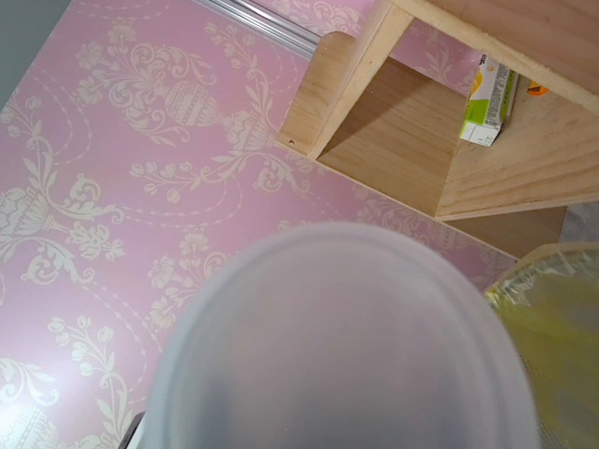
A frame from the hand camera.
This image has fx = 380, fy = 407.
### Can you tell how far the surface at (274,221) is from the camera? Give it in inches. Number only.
28.9

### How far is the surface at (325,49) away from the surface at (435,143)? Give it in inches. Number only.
8.8

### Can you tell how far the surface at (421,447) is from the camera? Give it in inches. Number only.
2.4

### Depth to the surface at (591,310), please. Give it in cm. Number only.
24.5

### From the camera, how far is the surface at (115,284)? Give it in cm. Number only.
69.1

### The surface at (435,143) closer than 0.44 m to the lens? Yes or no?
No

